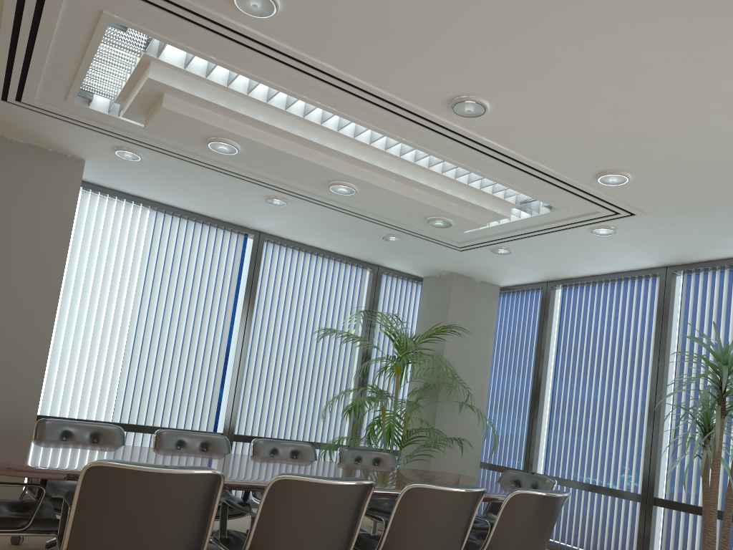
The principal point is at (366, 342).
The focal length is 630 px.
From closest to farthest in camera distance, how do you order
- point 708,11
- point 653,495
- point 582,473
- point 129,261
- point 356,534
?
1. point 708,11
2. point 356,534
3. point 653,495
4. point 129,261
5. point 582,473

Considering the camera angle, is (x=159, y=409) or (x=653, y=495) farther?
(x=159, y=409)

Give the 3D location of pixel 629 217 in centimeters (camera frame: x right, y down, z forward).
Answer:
(210, -100, 504)

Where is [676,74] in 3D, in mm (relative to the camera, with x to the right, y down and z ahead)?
(1511, -1305, 3074)

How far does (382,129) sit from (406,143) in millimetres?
222

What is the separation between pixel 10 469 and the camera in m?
2.99

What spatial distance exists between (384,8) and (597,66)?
1087 mm

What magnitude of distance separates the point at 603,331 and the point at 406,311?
8.14 feet

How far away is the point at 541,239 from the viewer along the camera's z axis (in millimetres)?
5972

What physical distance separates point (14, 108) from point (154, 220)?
209cm

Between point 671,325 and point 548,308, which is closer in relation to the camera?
point 671,325

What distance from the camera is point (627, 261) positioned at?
6.29 m

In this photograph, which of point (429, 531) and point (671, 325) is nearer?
point (429, 531)

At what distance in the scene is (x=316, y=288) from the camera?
24.8ft

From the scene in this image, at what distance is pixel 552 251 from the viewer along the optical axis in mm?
6318

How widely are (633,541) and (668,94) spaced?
4.54m

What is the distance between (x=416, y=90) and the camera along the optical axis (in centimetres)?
356

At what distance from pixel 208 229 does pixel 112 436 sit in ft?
9.26

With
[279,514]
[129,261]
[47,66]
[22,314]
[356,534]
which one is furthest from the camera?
[129,261]

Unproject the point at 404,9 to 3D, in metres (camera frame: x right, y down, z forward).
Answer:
(0.17, -1.51, 2.86)

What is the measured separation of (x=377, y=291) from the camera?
7.90 meters

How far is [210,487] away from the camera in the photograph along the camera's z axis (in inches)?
119

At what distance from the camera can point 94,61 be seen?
385 centimetres
